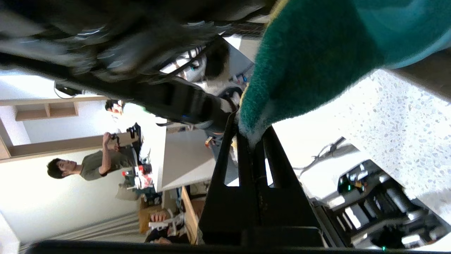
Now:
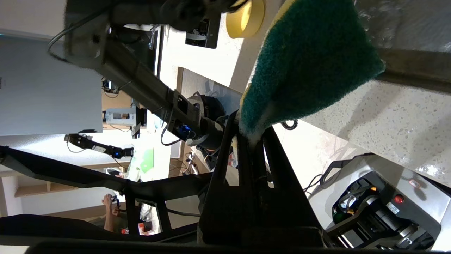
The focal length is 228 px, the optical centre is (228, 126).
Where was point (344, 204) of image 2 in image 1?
[353, 176]
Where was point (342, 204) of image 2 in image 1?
[351, 176]
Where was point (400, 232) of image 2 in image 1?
[408, 214]
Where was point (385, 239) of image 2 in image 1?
[393, 220]
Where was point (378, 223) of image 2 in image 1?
[386, 201]
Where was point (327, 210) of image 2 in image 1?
[334, 179]
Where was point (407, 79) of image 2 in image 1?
out of view
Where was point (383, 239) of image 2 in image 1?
[390, 219]
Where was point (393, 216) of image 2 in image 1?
[404, 198]
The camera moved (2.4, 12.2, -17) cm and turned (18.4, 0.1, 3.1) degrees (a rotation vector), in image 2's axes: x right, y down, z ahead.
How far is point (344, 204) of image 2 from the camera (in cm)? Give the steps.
Same point in image 1: (353, 176)
Lens distortion: small
With the camera's turn undone = (353, 176) rotated by (-18.4, -0.1, -3.1) degrees = (374, 253)
Disparity in y = 253 - 204 = 49 px
Pixels from centre = 253 - 126 = 127 px
Depth = (focal length × move down - pixels from centre × move ahead) / disparity = (228 × 12.2 - 127 × (-17)) / 49 = (2781.6 - (-2159)) / 49 = 4940.6 / 49 = 100.8 cm
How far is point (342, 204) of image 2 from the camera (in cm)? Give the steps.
Same point in image 1: (351, 176)
Lens distortion: small
With the camera's turn undone = (351, 176) rotated by (-18.4, -0.1, -3.1) degrees = (372, 253)
Disparity in y = 253 - 204 = 49 px
Pixels from centre = 253 - 126 = 127 px
Depth = (focal length × move down - pixels from centre × move ahead) / disparity = (228 × 12.2 - 127 × (-17)) / 49 = (2781.6 - (-2159)) / 49 = 4940.6 / 49 = 100.8 cm
